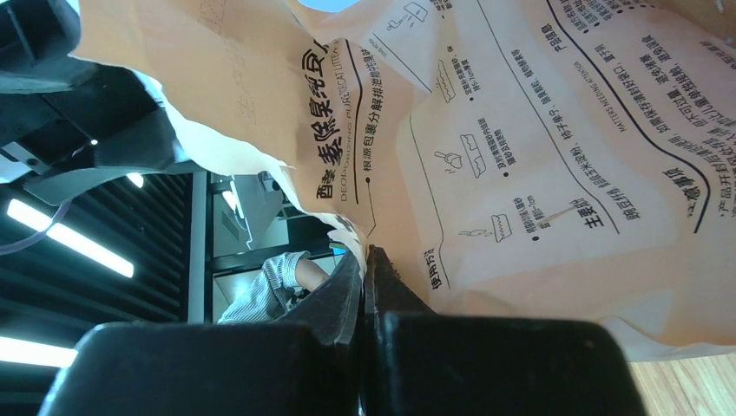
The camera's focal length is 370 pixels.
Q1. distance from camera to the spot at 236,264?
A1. approx. 424.4 cm

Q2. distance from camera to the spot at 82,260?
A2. approx. 281.6 cm

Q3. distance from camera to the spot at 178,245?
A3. approx. 403.0 cm

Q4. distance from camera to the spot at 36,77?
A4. approx. 17.5 cm

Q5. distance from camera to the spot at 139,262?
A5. approx. 341.5 cm

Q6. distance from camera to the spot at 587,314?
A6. approx. 12.4 cm

